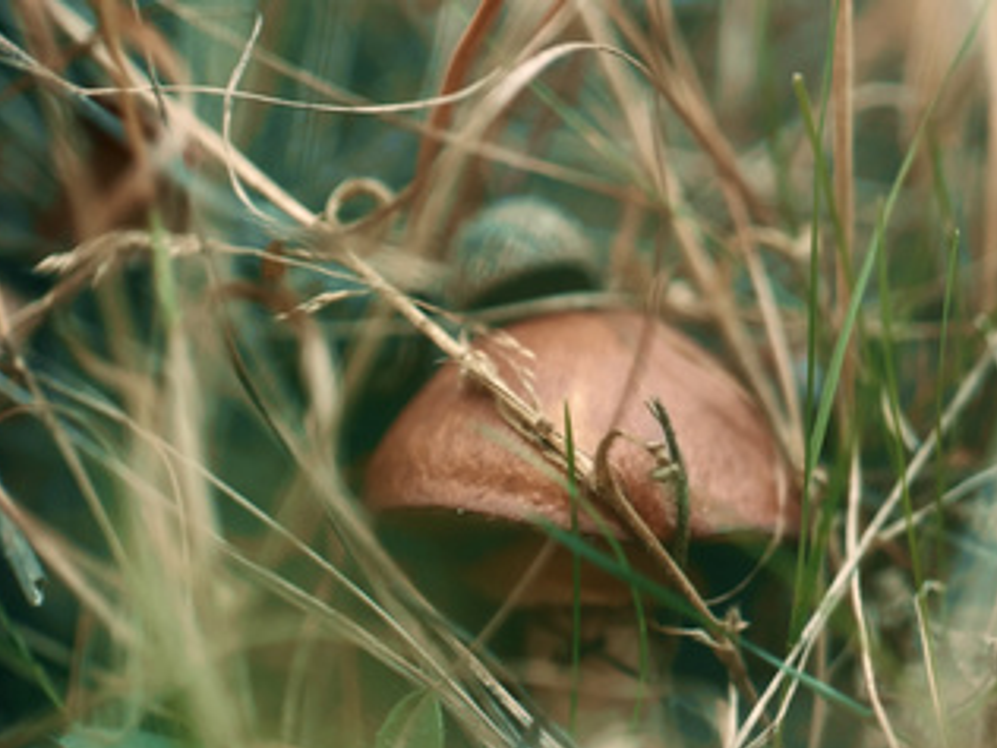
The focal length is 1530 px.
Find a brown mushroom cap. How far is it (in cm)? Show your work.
Location: (601, 405)
Edges: (389, 430), (774, 440)
Span in the image = √((774 − 389)² + (440 − 430)²) = 385 px
Real span ≈ 6.2 cm
Distance = focal length × real span / span in the image = 1530 × 6.2 / 385 = 24.6 cm
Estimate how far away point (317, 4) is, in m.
0.31
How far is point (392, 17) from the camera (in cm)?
33.2
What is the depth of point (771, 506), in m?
0.25
